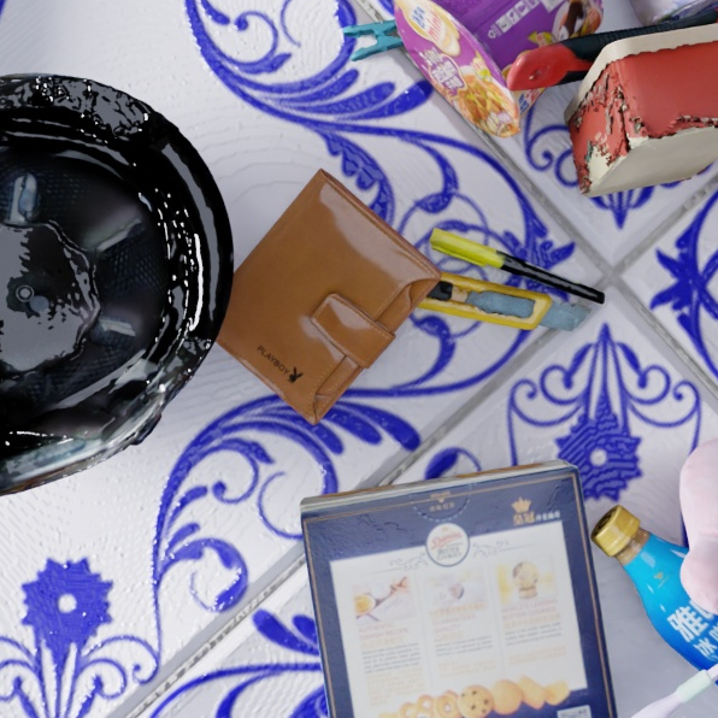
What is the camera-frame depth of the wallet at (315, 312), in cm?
71.2
